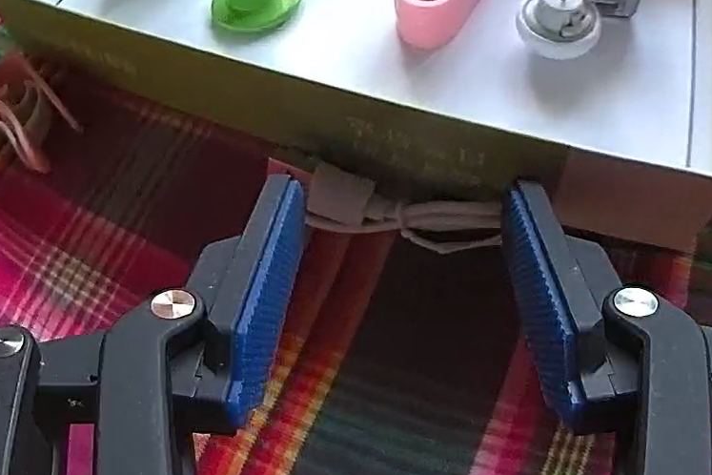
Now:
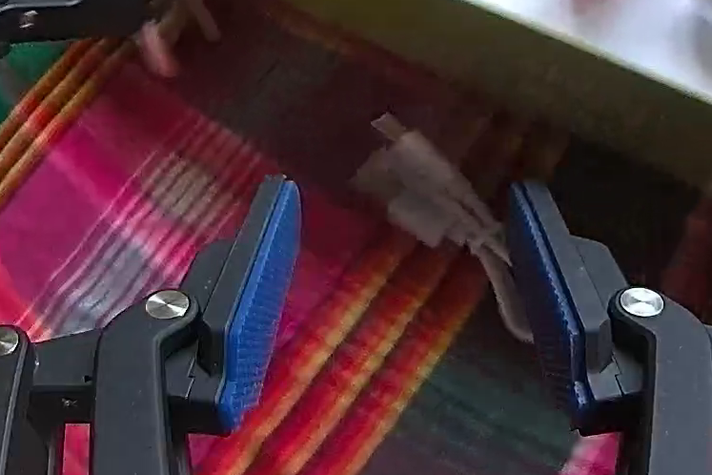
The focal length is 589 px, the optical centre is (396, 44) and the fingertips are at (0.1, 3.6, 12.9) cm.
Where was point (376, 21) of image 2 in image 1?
[222, 104]
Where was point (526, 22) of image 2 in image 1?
[354, 87]
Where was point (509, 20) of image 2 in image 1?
[338, 88]
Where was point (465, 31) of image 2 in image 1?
[301, 104]
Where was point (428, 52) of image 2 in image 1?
[273, 128]
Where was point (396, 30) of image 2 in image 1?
[240, 110]
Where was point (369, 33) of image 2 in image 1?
[218, 117]
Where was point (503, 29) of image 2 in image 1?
[334, 97]
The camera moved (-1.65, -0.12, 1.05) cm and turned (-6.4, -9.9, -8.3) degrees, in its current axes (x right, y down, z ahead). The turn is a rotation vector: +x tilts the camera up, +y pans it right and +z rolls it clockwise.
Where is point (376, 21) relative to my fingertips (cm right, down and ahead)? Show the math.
Match in image 1: (222, 104)
Lens distortion: too large to triangulate
Depth by eye ≈ 15.3 cm
Right of the camera = (x − centre x) × depth ÷ focal length = (376 − 396) × 15.3 ÷ 589 = -0.5 cm
Down from the camera = (y − centre y) × depth ÷ focal length = (21 − 44) × 15.3 ÷ 589 = -0.6 cm
From the fingertips = (right, down, depth) − fingertips = (-0.5, -0.6, 15.3) − (0.1, 3.6, 12.9) = (-0.6, -4.2, 2.4) cm
Between the fingers? no
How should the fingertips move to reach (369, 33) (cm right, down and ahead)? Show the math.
Match in image 1: (218, 117)
Lens distortion: too large to triangulate
Depth by eye ≈ 16.0 cm
Right of the camera = (x − centre x) × depth ÷ focal length = (369 − 396) × 16.0 ÷ 589 = -0.7 cm
Down from the camera = (y − centre y) × depth ÷ focal length = (33 − 44) × 16.0 ÷ 589 = -0.3 cm
From the fingertips = (right, down, depth) − fingertips = (-0.7, -0.3, 16.0) − (0.1, 3.6, 12.9) = (-0.8, -3.9, 3.1) cm
Between the fingers? no
